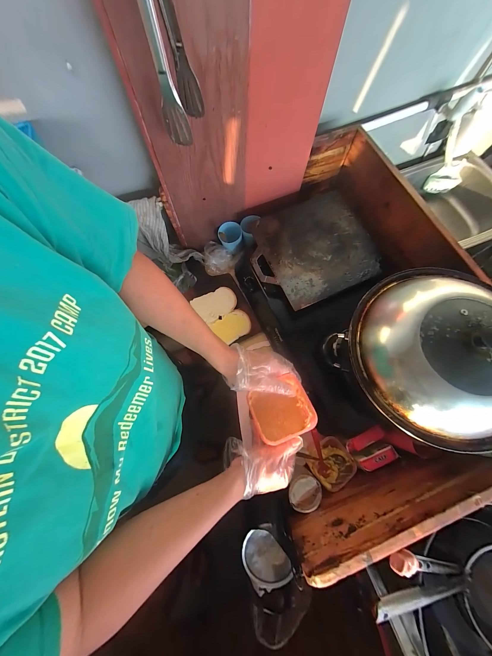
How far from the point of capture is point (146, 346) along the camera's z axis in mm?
295

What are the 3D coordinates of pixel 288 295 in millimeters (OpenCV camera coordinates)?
(110, -83, 576)

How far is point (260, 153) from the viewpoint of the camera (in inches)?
21.88

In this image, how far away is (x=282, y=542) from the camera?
1.350 ft

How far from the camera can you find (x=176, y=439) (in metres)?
0.519

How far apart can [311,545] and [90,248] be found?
572mm

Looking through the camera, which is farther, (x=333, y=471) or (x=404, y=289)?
(x=333, y=471)

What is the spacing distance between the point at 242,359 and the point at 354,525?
355 millimetres

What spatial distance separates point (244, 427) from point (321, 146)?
78.6 centimetres

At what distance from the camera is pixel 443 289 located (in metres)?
0.413

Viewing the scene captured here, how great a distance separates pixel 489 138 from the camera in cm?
97.4

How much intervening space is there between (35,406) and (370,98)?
3.293 feet

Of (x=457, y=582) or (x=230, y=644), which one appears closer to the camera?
(x=457, y=582)

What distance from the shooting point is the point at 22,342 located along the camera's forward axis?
0.546 ft

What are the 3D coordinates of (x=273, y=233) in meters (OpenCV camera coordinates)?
(0.074, -0.257, 0.613)

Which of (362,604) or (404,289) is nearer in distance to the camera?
(404,289)

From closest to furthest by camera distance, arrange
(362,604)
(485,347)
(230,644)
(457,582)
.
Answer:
(485,347), (457,582), (362,604), (230,644)

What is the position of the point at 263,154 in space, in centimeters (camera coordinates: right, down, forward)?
(4.2, -43.0, 56.0)

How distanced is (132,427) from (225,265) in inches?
22.35

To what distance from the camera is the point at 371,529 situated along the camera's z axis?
37.3 centimetres

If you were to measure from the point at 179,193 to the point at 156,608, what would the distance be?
3.856 ft

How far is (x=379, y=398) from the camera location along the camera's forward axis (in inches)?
15.54

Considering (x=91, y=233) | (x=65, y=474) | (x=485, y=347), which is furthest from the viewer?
(x=485, y=347)
